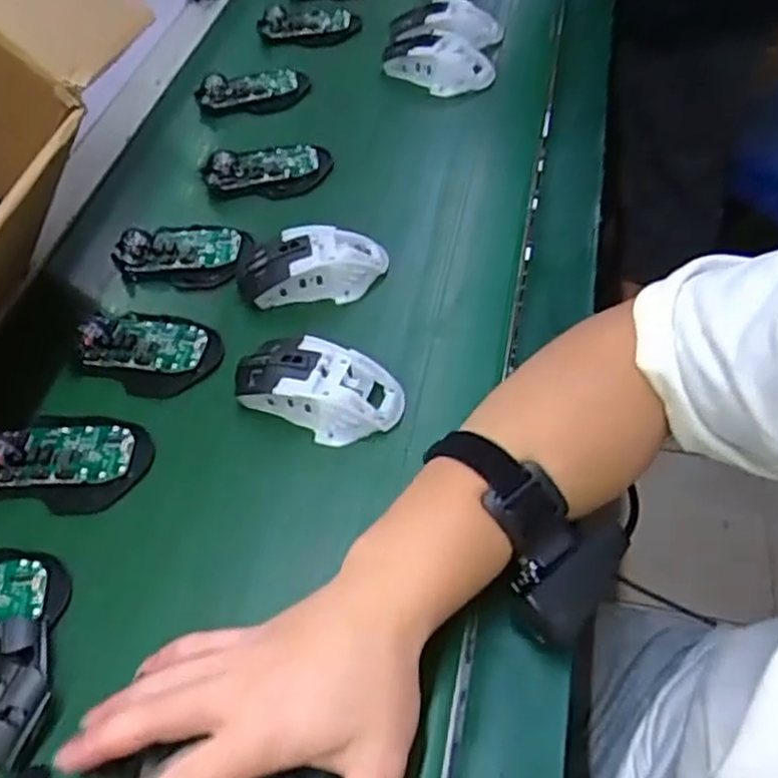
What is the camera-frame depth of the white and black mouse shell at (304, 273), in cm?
57.6
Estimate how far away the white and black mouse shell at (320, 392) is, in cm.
50.1
